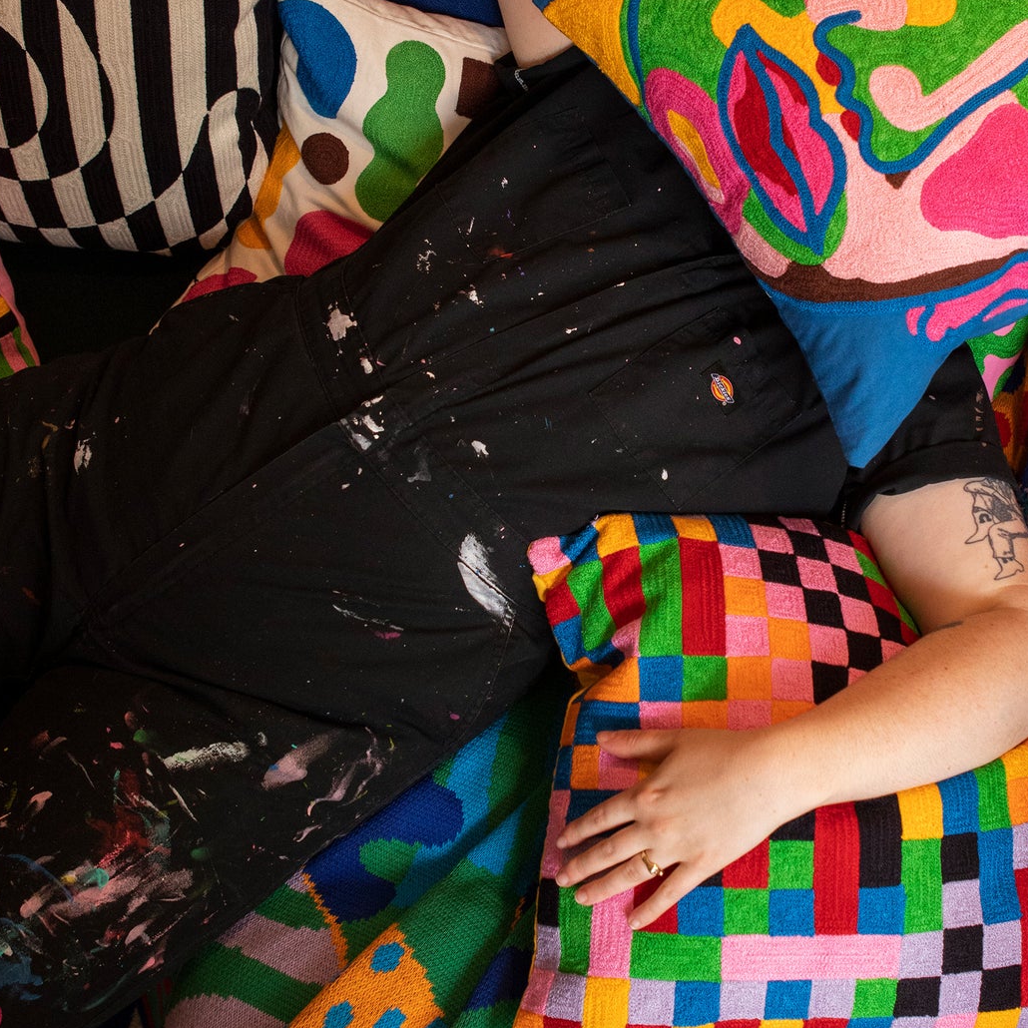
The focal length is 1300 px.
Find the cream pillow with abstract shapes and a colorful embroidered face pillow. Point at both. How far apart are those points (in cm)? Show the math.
Cream pillow with abstract shapes: pixel (352, 124), depth ≈ 136.4 cm
Colorful embroidered face pillow: pixel (917, 103), depth ≈ 100.1 cm
Gap in the image plane ≈ 53.6 cm
Depth gap = 136.4 - 100.1 = 36.3 cm
Total distance = √(gap in the image plane² + depth gap²) = √(53.6² + 36.3²) = 64.7 cm
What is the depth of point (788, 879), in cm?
101.7
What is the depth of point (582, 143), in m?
1.19
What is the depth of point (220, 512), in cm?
107.6
